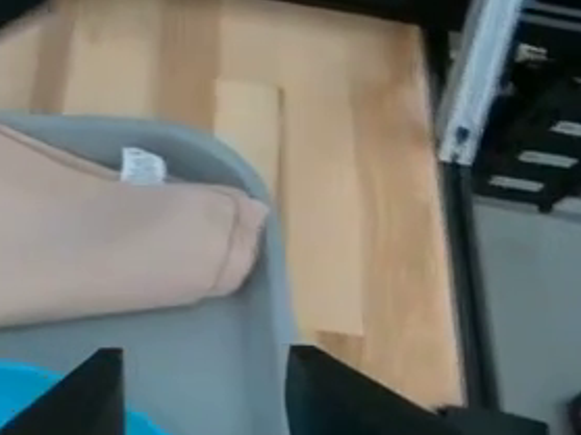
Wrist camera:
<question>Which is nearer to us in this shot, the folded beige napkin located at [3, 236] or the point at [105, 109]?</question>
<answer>The folded beige napkin located at [3, 236]</answer>
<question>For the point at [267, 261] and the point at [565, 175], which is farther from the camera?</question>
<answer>The point at [565, 175]</answer>
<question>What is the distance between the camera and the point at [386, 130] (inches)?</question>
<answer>17.8 inches</answer>
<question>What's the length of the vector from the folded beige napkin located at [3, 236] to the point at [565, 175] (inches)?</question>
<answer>19.8 inches</answer>
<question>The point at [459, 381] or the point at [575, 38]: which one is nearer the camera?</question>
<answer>The point at [459, 381]</answer>
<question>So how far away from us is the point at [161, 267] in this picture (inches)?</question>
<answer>13.4 inches</answer>
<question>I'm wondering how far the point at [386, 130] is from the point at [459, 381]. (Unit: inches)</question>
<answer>6.4 inches</answer>
